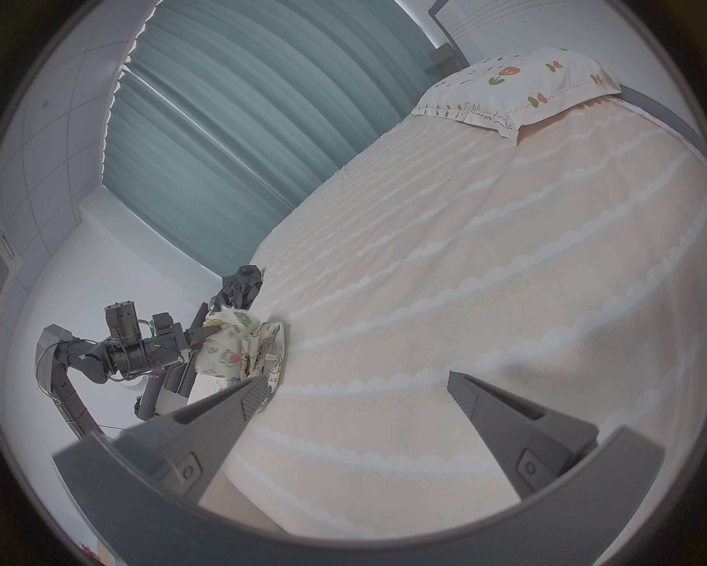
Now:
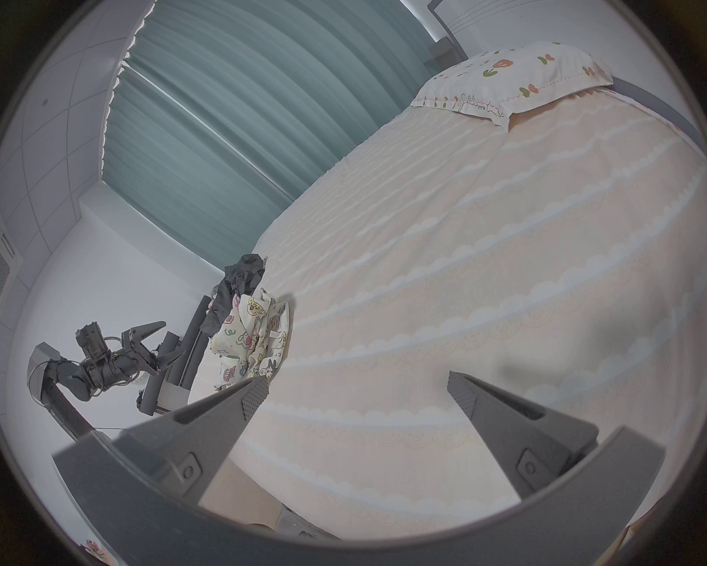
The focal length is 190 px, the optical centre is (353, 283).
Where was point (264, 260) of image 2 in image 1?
[262, 271]
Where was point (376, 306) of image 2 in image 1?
[375, 339]
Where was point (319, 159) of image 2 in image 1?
[318, 169]
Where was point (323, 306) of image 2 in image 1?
[320, 331]
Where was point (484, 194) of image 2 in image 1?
[494, 218]
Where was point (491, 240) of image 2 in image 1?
[501, 273]
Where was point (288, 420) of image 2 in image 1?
[284, 450]
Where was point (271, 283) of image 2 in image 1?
[269, 299]
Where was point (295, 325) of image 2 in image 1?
[291, 349]
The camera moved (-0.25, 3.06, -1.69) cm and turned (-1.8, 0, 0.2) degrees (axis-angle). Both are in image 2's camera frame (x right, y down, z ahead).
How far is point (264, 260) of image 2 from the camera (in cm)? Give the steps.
In image 1: (262, 271)
Lens distortion: small
With the camera's turn undone = (262, 271) rotated by (1.8, 0, -0.2) degrees = (262, 265)
Disparity in y = 265 - 260 = 5 px, too small to triangulate
Depth ≈ 87.7 cm
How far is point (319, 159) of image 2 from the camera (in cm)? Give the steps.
In image 1: (318, 169)
Lens distortion: too large to triangulate
Depth ≈ 134.2 cm
